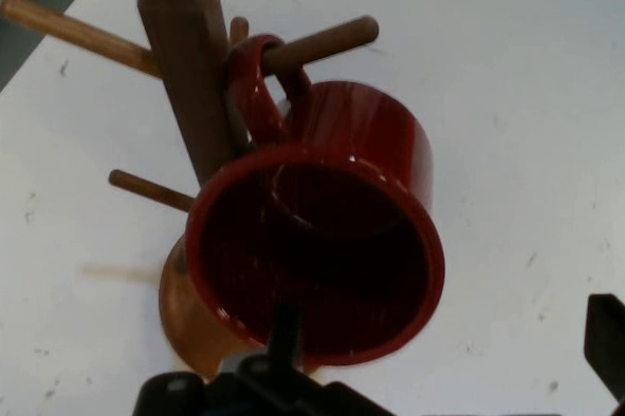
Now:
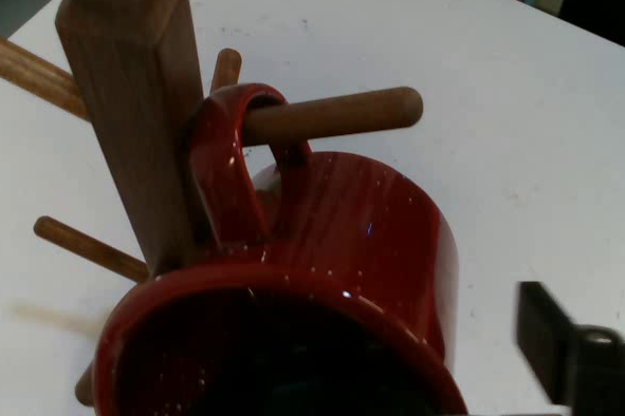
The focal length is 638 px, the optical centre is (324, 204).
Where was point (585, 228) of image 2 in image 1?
[558, 138]
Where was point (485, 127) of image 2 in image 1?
[462, 63]
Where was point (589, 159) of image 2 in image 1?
[557, 79]
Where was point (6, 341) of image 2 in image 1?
[83, 294]
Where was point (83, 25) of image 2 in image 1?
[154, 6]
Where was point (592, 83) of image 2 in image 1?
[554, 11]
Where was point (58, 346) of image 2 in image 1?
[127, 292]
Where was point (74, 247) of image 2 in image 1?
[140, 191]
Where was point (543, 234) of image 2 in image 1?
[522, 148]
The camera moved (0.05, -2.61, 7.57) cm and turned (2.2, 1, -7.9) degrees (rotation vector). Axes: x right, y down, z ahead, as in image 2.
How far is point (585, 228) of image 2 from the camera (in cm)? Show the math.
Same point in image 1: (558, 138)
Lens distortion: small
With the camera's turn undone = (558, 138) rotated by (-2.2, -1, 7.9) degrees = (550, 195)
Disparity in x = 550 - 585 = -35 px
Pixels from centre = 550 - 324 = 226 px
Depth = (focal length * move right - pixels from centre * move ahead) / disparity = (638 * 0.05 - 226 * 7.57) / (-35) = (31.9 - 1710.82) / (-35) = -1678.92 / (-35) = 48.0 cm
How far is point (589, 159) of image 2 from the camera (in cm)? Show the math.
Same point in image 1: (557, 79)
Lens distortion: small
With the camera's turn undone = (557, 79) rotated by (-2.2, -1, 7.9) degrees = (556, 137)
Disparity in x = 556 - 589 = -33 px
Pixels from centre = 556 - 324 = 232 px
Depth = (focal length * move right - pixels from centre * move ahead) / disparity = (638 * 0.05 - 232 * 7.57) / (-33) = (31.9 - 1756.24) / (-33) = -1724.34 / (-33) = 52.3 cm
